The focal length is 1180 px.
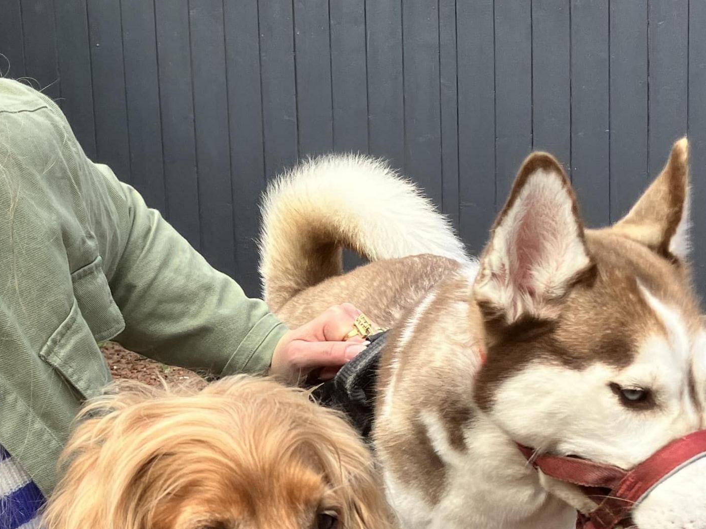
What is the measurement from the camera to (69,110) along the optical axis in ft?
23.8

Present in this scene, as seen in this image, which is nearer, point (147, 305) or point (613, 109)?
point (147, 305)

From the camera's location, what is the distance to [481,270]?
2.31 m

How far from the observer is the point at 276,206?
13.3 feet

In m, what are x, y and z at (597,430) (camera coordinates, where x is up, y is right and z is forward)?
(-0.30, 0.44, 2.24)

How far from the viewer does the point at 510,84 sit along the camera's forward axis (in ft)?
23.8

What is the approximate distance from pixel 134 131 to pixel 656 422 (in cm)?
555

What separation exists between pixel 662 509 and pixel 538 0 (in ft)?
17.9

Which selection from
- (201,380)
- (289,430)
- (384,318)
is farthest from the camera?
(384,318)

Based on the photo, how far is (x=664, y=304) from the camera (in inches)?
89.9

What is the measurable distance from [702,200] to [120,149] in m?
3.54

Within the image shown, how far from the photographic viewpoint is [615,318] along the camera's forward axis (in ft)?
7.40

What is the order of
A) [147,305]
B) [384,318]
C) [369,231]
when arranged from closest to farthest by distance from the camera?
[147,305] < [384,318] < [369,231]

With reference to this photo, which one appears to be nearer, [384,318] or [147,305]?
[147,305]

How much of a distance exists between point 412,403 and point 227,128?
5.04m

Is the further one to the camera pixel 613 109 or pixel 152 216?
pixel 613 109

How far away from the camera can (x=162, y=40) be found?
7.18 m

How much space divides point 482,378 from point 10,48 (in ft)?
18.4

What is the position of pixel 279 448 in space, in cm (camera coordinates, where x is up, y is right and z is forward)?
(-25, -10, 162)

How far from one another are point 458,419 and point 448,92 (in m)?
5.09

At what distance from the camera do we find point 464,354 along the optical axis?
7.85 feet

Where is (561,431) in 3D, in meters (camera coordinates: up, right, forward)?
(-0.31, 0.38, 2.26)

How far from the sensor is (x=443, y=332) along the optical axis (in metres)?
2.49
